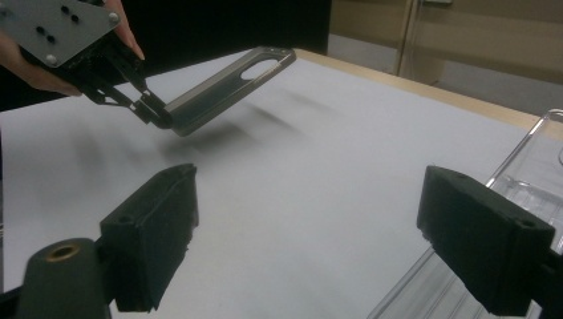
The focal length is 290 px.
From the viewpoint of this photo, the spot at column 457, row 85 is 79.8 inches away.
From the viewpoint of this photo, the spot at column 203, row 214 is 10.1 inches away.
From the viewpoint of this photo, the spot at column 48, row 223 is 9.9 inches away.
